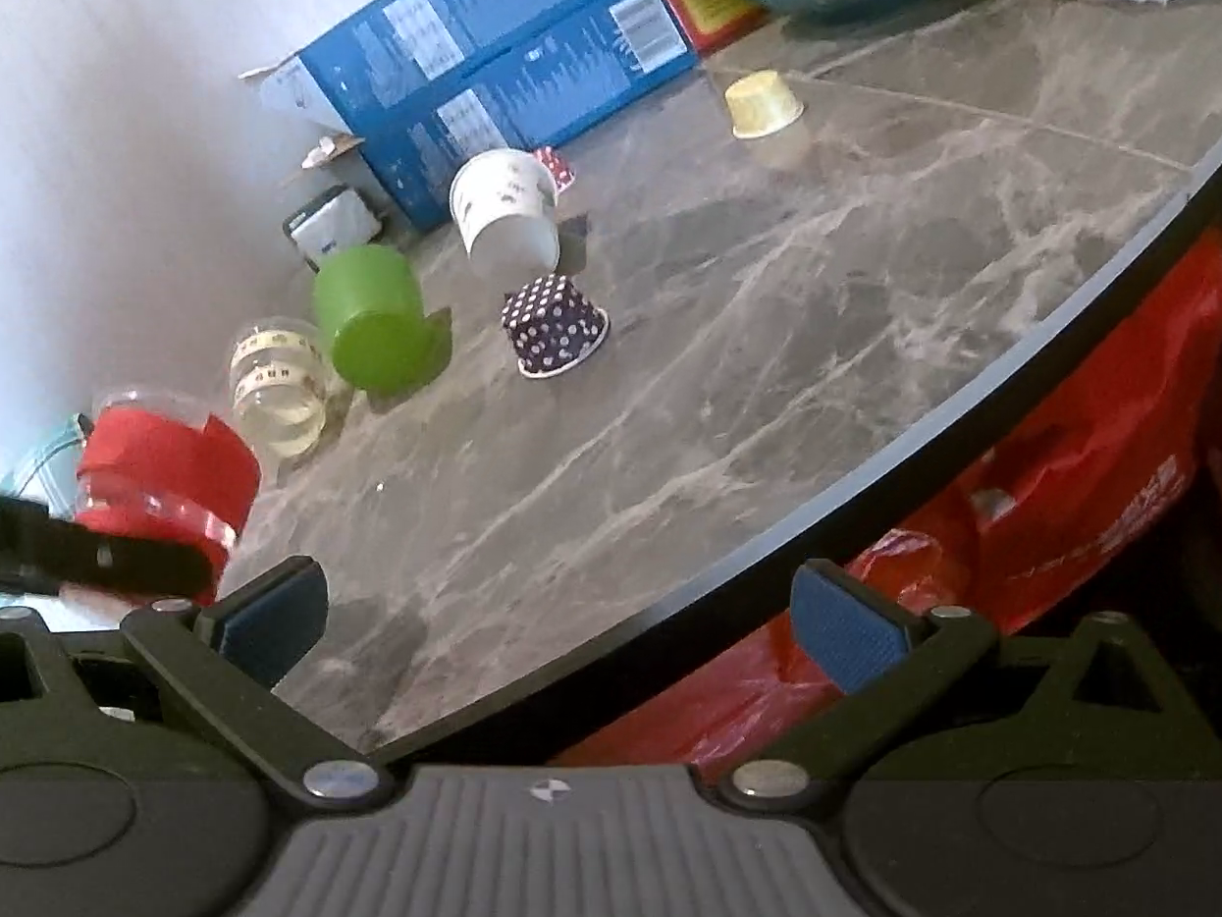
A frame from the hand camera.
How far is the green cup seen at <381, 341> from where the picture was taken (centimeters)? About 39.1 centimeters.
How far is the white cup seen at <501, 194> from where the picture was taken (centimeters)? About 39.9 centimeters.
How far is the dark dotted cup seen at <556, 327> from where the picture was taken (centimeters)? About 32.1 centimeters.
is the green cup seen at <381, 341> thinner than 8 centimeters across Yes.
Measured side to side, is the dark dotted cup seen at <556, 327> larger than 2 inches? No.
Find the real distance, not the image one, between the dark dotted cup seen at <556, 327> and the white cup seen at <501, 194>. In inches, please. About 4.6 inches.
